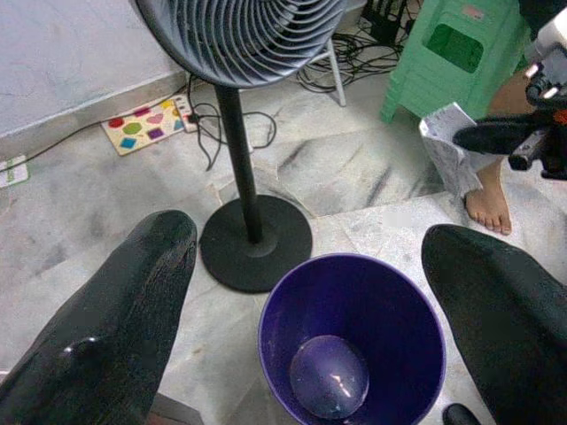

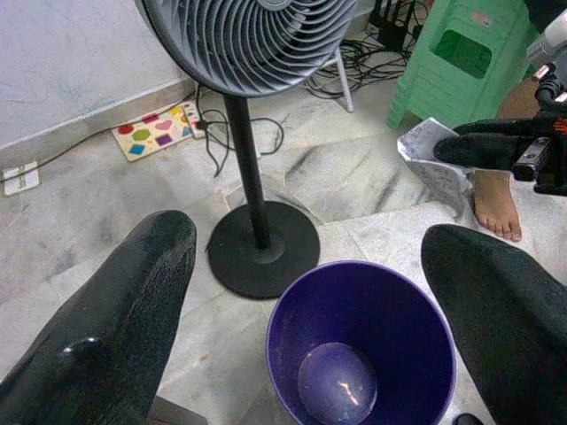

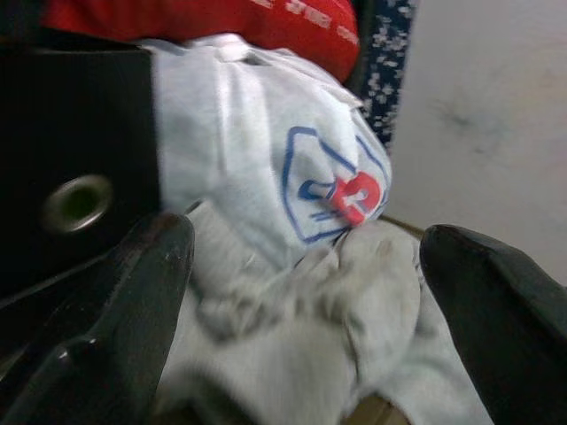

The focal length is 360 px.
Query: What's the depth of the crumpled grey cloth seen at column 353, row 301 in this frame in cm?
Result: Maybe 18.7 centimeters.
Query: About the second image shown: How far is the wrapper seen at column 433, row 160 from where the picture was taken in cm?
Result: About 31.2 centimeters.
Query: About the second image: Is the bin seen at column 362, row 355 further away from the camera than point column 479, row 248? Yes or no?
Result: Yes
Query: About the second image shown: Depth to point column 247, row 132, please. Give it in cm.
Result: About 62.9 centimeters.
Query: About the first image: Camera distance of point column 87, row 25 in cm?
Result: It's about 100.5 centimeters away.
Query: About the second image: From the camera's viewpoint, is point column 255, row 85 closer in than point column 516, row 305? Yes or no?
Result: No
